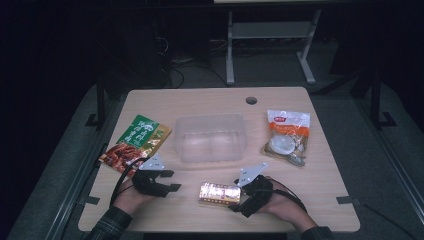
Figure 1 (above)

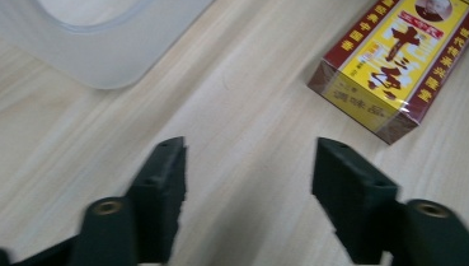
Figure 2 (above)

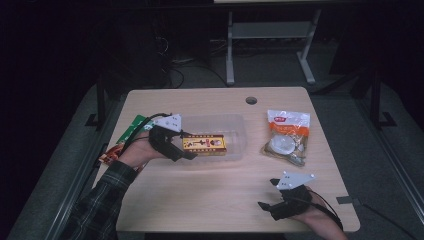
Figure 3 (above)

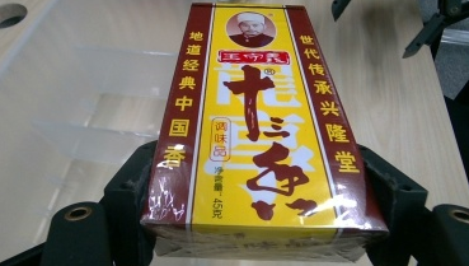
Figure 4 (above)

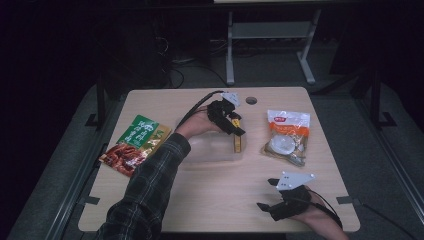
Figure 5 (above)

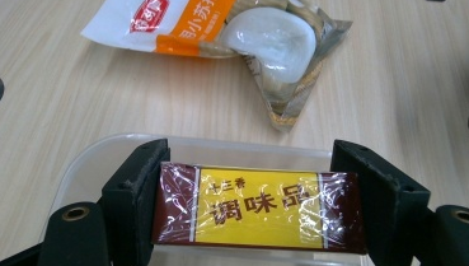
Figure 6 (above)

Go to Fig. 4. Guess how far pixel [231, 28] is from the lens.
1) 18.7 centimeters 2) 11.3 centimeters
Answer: 2
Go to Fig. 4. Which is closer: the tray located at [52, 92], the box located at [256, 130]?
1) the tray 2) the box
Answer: 2
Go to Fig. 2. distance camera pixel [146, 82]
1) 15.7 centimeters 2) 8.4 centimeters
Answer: 1
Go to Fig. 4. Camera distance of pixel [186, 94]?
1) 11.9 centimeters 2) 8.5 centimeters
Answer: 2
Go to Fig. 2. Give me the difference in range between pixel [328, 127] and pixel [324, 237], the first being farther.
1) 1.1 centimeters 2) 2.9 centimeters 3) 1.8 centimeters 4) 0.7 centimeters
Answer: 2
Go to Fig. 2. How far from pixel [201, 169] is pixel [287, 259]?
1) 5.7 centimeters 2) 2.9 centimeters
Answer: 1
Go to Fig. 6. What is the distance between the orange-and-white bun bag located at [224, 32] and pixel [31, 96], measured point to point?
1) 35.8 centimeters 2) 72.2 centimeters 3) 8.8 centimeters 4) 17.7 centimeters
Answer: 4
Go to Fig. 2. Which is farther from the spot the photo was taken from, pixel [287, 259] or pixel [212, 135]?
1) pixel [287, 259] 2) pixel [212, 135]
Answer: 2
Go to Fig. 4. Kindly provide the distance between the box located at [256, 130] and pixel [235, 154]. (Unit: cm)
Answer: 1.0 centimeters
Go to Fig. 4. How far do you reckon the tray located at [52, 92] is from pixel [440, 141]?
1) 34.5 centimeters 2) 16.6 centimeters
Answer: 1
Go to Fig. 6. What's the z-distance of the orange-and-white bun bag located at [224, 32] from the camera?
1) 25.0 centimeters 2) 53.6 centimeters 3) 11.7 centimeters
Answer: 1
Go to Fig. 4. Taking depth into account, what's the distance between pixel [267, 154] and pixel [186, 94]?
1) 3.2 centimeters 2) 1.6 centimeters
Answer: 1
